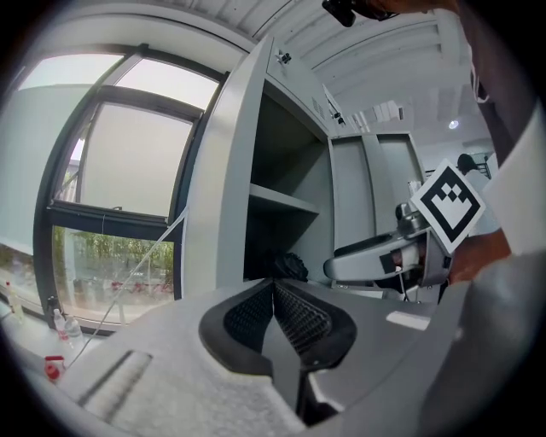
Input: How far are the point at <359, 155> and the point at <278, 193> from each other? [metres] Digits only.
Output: 0.263
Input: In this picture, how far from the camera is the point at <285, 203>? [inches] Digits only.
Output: 10.6
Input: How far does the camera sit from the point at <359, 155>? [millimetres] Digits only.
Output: 299
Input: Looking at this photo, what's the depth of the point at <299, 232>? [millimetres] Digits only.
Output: 399
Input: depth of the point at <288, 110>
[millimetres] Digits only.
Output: 258
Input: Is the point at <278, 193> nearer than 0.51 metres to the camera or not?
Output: yes
